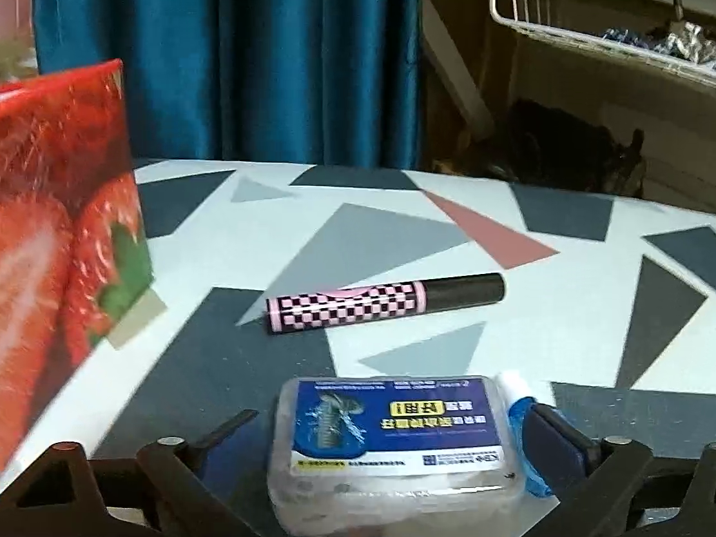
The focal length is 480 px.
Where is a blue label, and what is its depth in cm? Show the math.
Location: (397, 447)
Opposite edges: (295, 427), (494, 425)
Span in the image = sqrt((494 - 295)**2 + (427 - 425)**2) = 199 px
Physical span ~ 6.6 cm
Distance = focal length * physical span / span in the image = 480 * 6.6 / 199 = 15.9 cm
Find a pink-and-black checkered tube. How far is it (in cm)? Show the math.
Location: (385, 301)
Opposite edges: (264, 317), (505, 287)
Span in the image = sqrt((505 - 264)**2 + (317 - 287)**2) = 243 px
Physical span ~ 12.8 cm
Distance = focal length * physical span / span in the image = 480 * 12.8 / 243 = 25.3 cm
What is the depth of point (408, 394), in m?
0.166
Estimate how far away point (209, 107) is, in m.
0.464
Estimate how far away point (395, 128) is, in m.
0.615
